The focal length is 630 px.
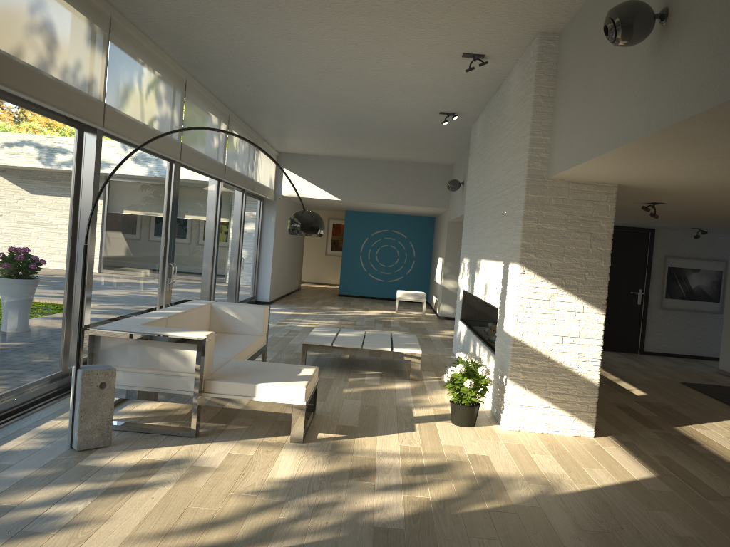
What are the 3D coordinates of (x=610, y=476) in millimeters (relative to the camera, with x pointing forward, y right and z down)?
(4009, 1557, 1338)

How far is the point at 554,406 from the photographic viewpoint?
191 inches

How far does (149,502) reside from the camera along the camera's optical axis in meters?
3.08

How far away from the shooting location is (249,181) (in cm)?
1033

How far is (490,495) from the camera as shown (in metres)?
3.52

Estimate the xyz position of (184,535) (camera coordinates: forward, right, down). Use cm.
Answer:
(277, -79, 119)

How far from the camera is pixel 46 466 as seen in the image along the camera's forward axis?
11.2ft

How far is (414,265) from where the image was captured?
52.5ft

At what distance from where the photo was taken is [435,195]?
1251 cm

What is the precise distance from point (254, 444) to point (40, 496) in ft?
4.34

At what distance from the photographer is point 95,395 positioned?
3722 mm

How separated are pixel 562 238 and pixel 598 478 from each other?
1.76m

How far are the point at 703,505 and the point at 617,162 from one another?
6.73 ft

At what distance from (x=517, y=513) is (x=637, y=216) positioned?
5.33 meters

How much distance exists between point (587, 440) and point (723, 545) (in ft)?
5.46

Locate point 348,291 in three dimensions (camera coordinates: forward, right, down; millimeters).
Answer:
(16074, -426, 669)

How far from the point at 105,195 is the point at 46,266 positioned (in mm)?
894

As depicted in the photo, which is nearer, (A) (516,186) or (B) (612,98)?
(B) (612,98)

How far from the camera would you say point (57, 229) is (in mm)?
4739

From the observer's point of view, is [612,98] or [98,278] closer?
[612,98]

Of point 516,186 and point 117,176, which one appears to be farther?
point 117,176

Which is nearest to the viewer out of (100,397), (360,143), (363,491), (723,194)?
(363,491)

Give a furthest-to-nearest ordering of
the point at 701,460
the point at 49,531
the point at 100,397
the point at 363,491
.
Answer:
1. the point at 701,460
2. the point at 100,397
3. the point at 363,491
4. the point at 49,531
